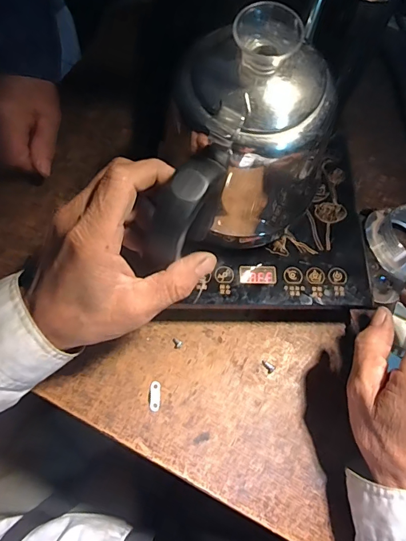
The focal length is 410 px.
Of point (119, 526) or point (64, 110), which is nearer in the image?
point (64, 110)

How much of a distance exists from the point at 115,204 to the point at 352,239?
0.231m

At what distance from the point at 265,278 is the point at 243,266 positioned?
0.021m

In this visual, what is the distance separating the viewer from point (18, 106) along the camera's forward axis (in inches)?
15.10

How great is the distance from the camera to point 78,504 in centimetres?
55.4

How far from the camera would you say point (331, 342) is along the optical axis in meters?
0.382

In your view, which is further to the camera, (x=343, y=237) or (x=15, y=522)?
(x=15, y=522)

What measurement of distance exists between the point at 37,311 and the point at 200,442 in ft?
0.582

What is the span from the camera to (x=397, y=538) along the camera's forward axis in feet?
0.891

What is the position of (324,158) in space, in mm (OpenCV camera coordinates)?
(119, -109, 399)

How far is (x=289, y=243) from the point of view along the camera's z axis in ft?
1.200

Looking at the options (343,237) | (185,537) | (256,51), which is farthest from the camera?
(185,537)

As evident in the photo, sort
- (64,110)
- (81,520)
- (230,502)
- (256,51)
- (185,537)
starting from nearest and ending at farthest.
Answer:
(256,51) → (230,502) → (64,110) → (81,520) → (185,537)

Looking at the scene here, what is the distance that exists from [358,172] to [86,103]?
311mm

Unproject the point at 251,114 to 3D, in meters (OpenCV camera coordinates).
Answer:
(0.028, -0.091, 0.237)

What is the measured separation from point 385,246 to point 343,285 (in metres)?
0.071

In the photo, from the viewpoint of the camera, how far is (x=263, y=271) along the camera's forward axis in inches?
14.02

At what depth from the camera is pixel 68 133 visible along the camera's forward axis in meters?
0.432

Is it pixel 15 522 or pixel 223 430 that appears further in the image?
pixel 15 522

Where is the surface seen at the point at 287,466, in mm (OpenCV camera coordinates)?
(71, 165, 343)

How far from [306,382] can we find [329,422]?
0.038 meters

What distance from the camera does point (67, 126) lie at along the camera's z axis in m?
0.434

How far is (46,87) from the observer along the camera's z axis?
405 mm
